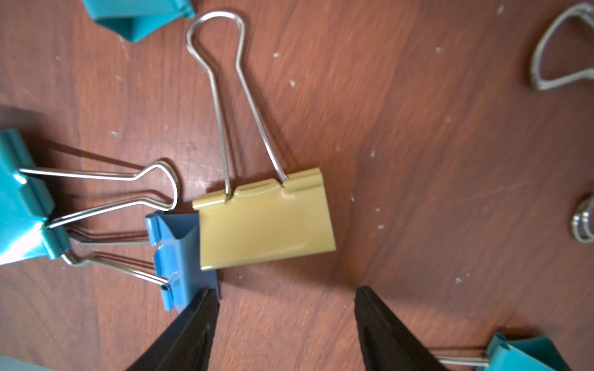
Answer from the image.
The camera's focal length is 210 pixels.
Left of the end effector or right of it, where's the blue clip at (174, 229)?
left

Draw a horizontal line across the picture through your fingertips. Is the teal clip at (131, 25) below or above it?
above

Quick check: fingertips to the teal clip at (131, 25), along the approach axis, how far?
~1.7 cm

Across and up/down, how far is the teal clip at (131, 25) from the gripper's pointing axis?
left: 5.1 cm, then up: 10.0 cm

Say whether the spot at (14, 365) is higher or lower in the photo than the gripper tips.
lower

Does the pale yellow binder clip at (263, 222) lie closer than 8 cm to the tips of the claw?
yes

